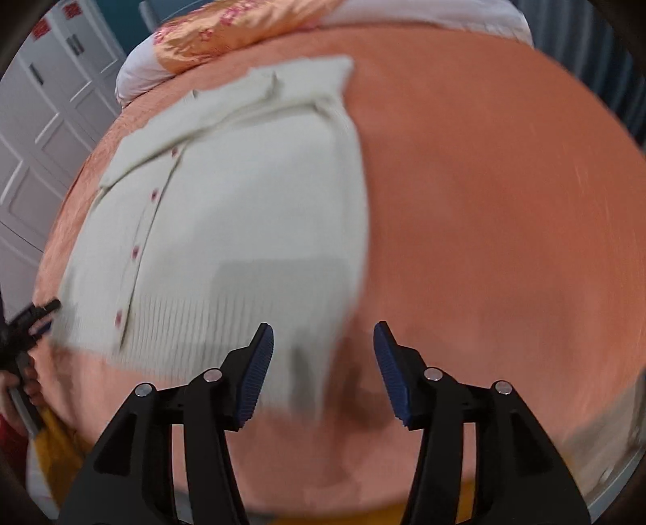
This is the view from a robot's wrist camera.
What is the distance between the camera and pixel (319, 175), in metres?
0.201 metres.

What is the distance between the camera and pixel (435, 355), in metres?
0.133 metres.

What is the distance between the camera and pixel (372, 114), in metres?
0.238 metres.

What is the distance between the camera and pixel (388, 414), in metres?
0.125 metres.

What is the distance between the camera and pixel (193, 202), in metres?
0.225 metres.

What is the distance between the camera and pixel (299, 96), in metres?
0.266 metres.

